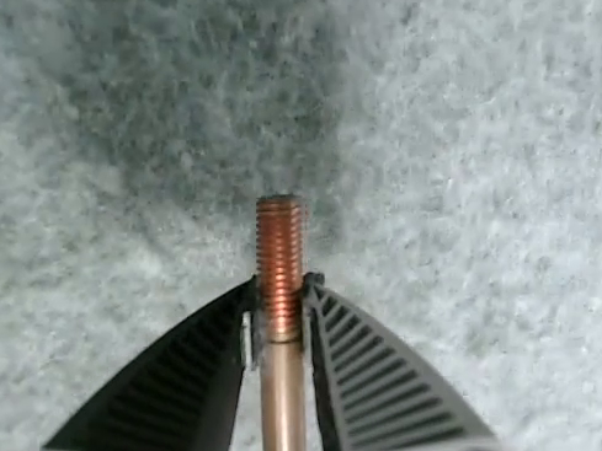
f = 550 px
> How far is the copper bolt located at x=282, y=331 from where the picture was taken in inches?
4.7
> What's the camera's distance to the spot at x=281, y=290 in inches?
4.7
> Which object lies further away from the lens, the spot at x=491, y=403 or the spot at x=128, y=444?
spot at x=491, y=403
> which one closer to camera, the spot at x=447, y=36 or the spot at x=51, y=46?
spot at x=51, y=46
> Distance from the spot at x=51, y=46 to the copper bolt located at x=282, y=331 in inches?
3.0
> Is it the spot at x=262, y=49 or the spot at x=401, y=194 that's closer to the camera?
spot at x=262, y=49
